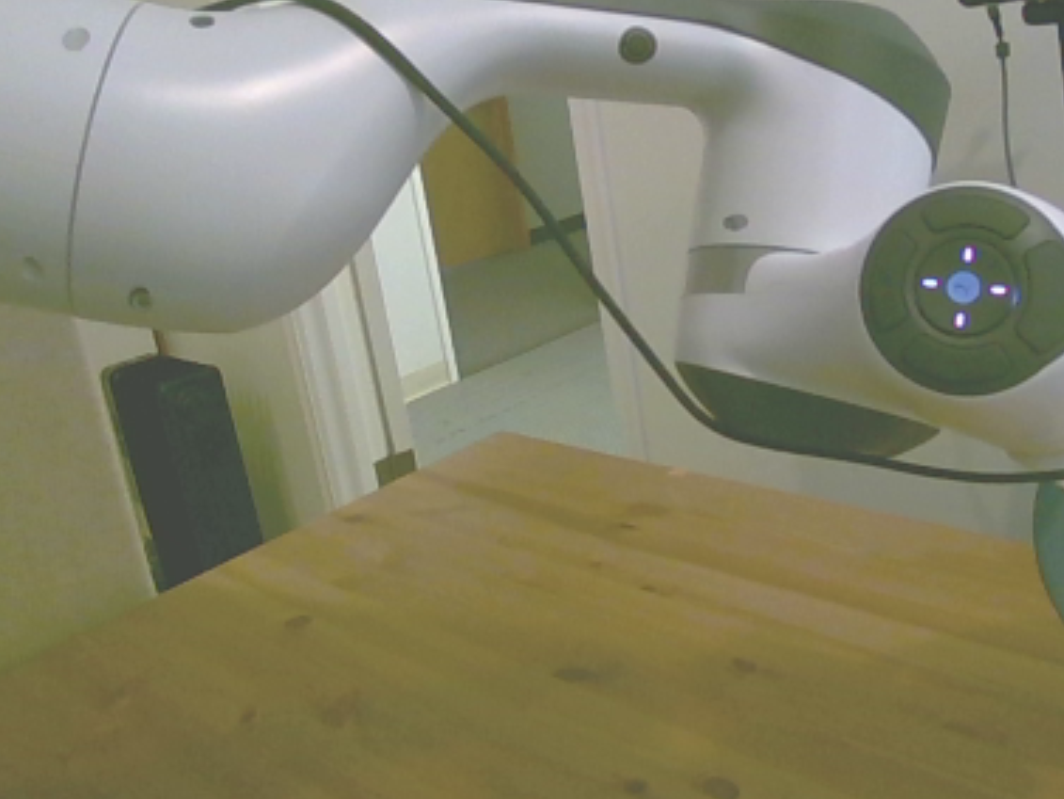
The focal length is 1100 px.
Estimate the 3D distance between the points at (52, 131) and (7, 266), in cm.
4.6
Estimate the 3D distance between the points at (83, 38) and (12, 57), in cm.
2.0
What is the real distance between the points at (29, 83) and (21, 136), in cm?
1.6
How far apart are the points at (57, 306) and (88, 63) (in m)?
0.080
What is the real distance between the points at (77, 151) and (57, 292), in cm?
4.8
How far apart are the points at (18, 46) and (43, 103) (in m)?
0.019
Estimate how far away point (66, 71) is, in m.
0.324
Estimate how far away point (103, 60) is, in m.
0.335
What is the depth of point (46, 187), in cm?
32.2
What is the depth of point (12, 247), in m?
0.328
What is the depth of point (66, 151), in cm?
32.1
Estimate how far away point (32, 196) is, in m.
0.322
